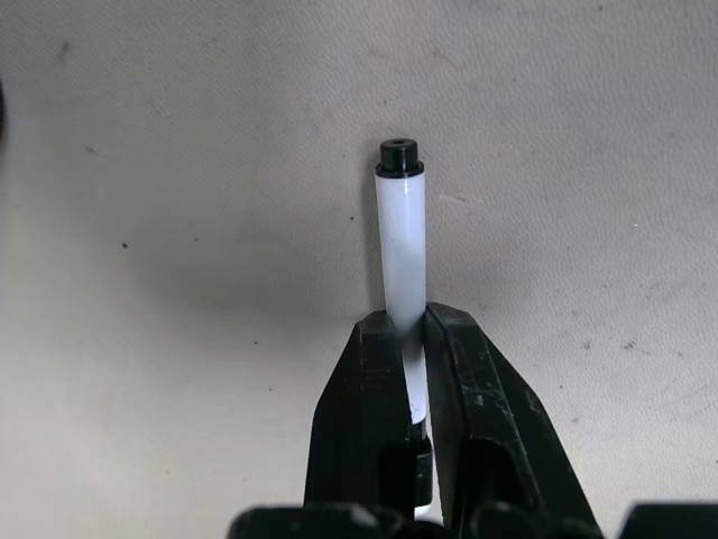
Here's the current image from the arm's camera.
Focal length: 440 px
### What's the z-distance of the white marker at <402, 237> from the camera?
8.9 centimetres

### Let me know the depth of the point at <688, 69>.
8.3 centimetres

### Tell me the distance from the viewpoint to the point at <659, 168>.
9.2 centimetres

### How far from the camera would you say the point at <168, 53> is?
9.2 centimetres

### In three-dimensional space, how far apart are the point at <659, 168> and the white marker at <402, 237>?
5.7 centimetres

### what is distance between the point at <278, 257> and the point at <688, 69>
9.5 centimetres

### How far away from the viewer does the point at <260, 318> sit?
12.5 centimetres

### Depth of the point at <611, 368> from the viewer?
12.0 centimetres

